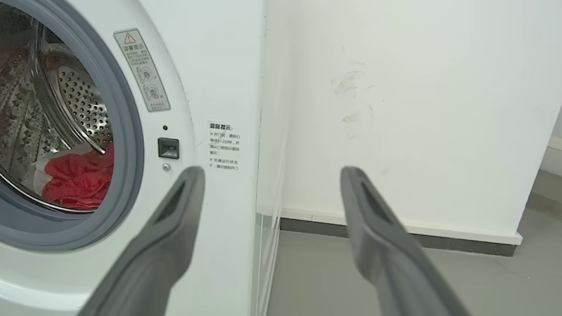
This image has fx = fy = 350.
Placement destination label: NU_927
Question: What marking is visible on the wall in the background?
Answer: Faint smudges or scuff marks

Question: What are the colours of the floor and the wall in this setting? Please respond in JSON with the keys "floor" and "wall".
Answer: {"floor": "grey", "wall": "white"}

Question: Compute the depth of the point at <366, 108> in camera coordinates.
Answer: The point at <366, 108> lies at roughly 955 millimetres from the camera.

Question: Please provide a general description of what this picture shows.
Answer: The picture shows two dark gripper fingers in front of an open white front-loading washing machine containing red fabric, beside a pale wall and a grey floor.

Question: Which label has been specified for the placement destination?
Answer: The specified placement destination label is NU_927.

